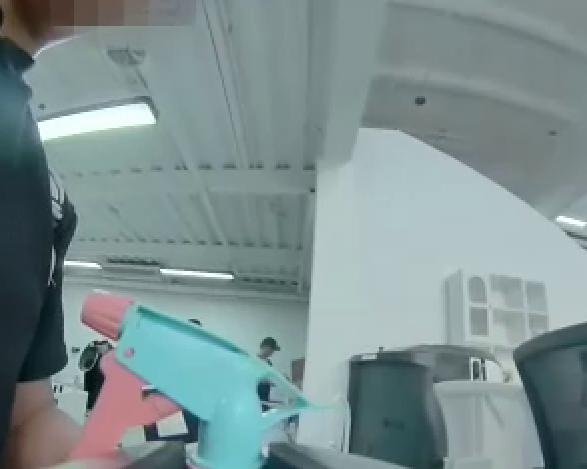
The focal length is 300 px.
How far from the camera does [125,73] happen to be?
1760 millimetres

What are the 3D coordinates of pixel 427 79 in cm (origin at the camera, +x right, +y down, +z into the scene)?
(178.7, -205.1, 387.7)

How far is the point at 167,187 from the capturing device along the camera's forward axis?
272.6cm

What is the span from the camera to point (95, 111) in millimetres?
1621

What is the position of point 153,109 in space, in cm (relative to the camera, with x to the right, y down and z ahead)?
(-80.4, -78.6, 168.0)

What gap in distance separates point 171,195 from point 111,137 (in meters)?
0.964

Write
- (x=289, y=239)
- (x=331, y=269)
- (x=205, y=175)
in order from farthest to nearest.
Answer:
(x=289, y=239), (x=205, y=175), (x=331, y=269)

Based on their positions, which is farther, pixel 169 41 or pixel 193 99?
pixel 193 99

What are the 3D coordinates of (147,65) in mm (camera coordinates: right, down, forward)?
(-877, -1130, 1737)

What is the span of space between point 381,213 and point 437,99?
2.408m

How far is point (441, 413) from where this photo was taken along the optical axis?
101.7cm

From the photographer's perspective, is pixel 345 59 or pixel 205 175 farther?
pixel 205 175

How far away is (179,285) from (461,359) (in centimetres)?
438.2

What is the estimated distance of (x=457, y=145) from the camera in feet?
15.929

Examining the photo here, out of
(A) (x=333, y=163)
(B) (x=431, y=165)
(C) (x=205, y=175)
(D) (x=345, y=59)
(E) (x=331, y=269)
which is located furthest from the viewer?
(B) (x=431, y=165)

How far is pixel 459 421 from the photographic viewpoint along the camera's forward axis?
0.930m

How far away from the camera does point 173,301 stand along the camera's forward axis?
460.1cm

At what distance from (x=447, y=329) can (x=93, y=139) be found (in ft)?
11.617

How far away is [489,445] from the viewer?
0.794m

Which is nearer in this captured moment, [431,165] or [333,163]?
[333,163]

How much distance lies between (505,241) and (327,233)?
83.33 inches

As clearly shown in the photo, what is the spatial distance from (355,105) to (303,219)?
1.840 m

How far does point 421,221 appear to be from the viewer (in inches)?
115.25
